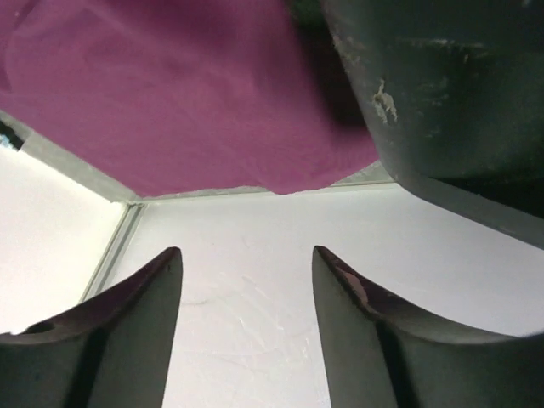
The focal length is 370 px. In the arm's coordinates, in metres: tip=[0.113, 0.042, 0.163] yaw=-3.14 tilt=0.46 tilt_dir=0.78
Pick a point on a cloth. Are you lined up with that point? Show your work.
Cloth: at (166, 85)
Where the gripper would land: (334, 5)
Offset right in the image ≈ -0.126 m
Offset up in the image ≈ -0.115 m
Image right, in the arm's axes = (cos(yaw), sin(yaw)) = (cos(-3.14), sin(-3.14)) = (-1.000, -0.002)
Image up, in the arm's axes = (-sin(yaw), cos(yaw)) = (0.002, -1.000)
Move = offset right × image right + offset up × image up = -0.126 × (-1.000, -0.002) + (-0.115) × (0.002, -1.000) = (0.126, 0.115) m
Goal = tip + move = (0.113, 0.042) + (0.126, 0.115) = (0.239, 0.157) m
Distance to move = √(0.126² + 0.115²) = 0.171 m
Lined up (within 0.02 m)? 0.171 ≥ 0.02, so no
